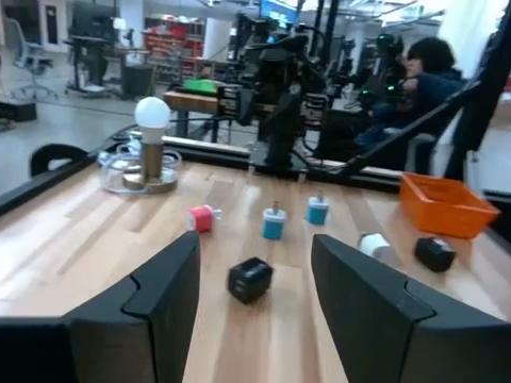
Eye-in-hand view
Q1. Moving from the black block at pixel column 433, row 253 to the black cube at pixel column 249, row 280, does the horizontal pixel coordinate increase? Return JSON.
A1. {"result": "no"}

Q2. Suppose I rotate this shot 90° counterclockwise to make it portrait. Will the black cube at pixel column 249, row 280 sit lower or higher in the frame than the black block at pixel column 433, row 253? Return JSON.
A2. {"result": "lower"}

